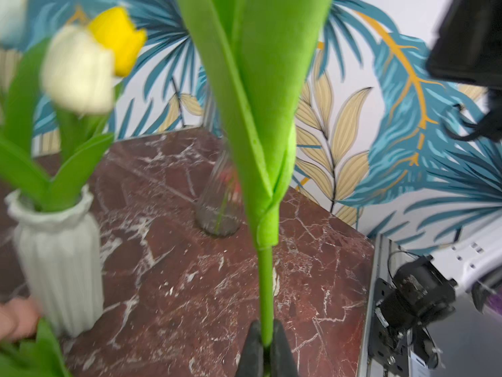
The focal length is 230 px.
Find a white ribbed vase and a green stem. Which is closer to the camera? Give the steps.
White ribbed vase: pixel (57, 239), depth ≈ 19.4 cm
Green stem: pixel (264, 255), depth ≈ 7.3 cm
Depths: 7.3 < 19.4
Closer: green stem
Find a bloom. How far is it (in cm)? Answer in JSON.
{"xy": [113, 30], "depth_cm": 16.4}
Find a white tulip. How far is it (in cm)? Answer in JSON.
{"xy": [77, 70], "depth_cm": 12.8}
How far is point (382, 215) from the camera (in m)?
0.715
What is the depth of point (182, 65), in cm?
69.6
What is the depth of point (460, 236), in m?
0.638
